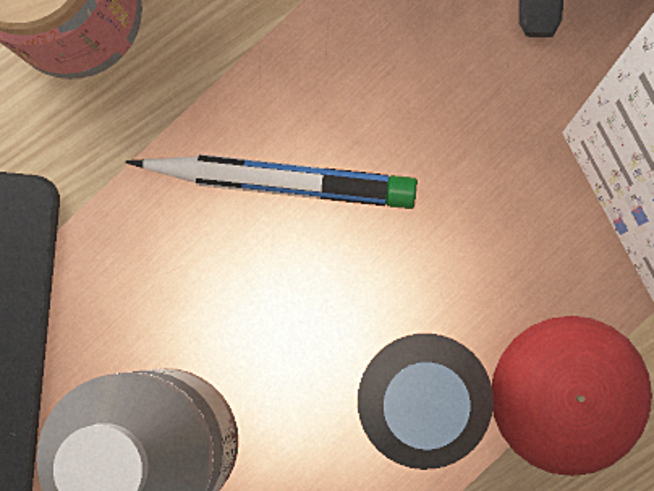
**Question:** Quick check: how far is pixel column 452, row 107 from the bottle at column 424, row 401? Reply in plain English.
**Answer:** The distance from pixel column 452, row 107 to the bottle at column 424, row 401 is 18.5cm.

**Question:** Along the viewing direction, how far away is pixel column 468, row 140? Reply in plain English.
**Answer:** Relative to the camera, pixel column 468, row 140 sits at a depth of 69.0cm.

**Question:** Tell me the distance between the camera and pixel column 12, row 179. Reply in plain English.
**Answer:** The estimated depth of pixel column 12, row 179 from the camera is 69.0cm.

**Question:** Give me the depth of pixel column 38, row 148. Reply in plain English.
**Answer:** Pixel column 38, row 148 lies at roughly 69.9cm from the camera.

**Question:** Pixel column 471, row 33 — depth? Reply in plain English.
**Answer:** Looking through the camera, pixel column 471, row 33 is about 69.3cm away.

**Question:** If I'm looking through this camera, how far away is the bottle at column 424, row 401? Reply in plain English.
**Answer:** Along the camera's viewing axis, the bottle at column 424, row 401 is 54.6cm out.

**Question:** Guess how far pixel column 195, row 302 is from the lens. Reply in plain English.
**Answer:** The distance between the camera and pixel column 195, row 302 comes out to 69.1cm.

